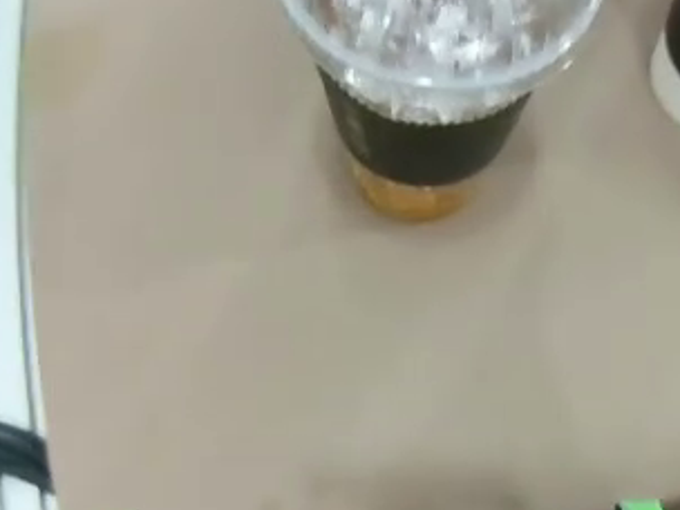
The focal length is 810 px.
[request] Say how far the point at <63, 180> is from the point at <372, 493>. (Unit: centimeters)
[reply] 19.2
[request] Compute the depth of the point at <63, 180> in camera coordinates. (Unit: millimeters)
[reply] 353
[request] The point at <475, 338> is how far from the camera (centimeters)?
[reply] 32.2
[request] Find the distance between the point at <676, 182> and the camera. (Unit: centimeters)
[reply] 33.6
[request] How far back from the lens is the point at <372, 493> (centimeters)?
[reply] 30.7
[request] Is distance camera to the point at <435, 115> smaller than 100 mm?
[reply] nope
